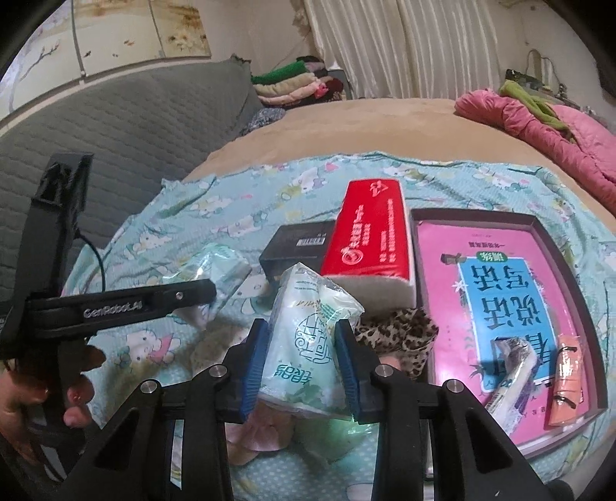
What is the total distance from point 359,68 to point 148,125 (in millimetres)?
2346

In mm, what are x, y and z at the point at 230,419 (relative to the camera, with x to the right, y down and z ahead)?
(-24, 50, 62)

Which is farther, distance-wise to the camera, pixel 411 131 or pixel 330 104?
pixel 330 104

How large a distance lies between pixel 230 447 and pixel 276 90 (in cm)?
201.1

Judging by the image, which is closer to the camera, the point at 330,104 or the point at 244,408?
the point at 244,408

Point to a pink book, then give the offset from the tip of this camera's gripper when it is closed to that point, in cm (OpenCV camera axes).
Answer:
[501, 301], offset (21.6, 0.4, 6.3)

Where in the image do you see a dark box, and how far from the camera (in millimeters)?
(297, 247), 249 millimeters

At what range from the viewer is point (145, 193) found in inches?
25.95

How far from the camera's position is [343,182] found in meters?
0.468

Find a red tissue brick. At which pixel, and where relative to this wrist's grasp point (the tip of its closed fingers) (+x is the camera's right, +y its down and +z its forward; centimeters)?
(370, 235), offset (5.6, -6.1, 6.8)

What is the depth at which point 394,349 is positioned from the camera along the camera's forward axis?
16.9 cm

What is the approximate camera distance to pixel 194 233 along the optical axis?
1.474 feet

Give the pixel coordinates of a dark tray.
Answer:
(547, 239)

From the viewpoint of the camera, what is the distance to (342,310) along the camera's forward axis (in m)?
0.137

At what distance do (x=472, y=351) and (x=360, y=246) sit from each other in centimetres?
14.8

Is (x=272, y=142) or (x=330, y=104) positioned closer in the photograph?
(x=272, y=142)

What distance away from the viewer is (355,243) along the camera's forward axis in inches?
7.64

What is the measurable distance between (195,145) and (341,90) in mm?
1788

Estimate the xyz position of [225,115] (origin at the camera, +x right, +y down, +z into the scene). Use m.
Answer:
(-0.442, -0.837, 1.102)

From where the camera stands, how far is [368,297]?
0.572 ft

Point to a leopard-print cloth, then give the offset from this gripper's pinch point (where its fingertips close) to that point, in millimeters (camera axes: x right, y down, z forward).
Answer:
(400,332), offset (73, 15, 37)

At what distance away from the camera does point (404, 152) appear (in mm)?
523
